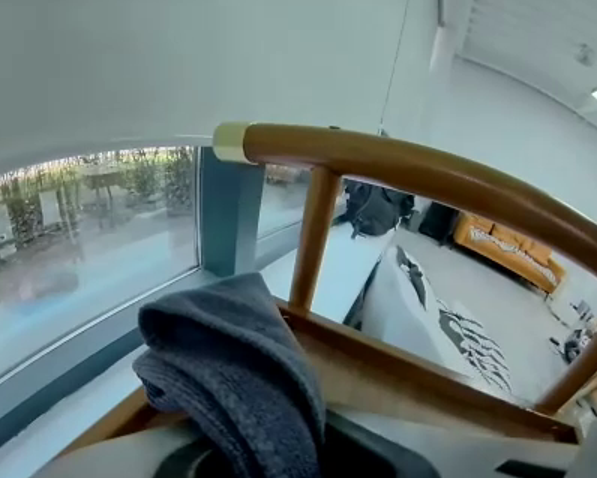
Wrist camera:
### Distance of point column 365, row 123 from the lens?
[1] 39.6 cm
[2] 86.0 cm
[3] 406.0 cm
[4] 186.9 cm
2

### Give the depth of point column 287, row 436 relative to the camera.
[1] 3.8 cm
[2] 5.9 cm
2

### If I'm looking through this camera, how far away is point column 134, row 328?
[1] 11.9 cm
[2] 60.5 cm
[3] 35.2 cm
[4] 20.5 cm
3

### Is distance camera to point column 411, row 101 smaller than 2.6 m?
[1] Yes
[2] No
1

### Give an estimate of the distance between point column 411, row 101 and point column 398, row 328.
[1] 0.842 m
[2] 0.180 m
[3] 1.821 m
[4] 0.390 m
3

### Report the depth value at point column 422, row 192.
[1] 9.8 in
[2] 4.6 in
2

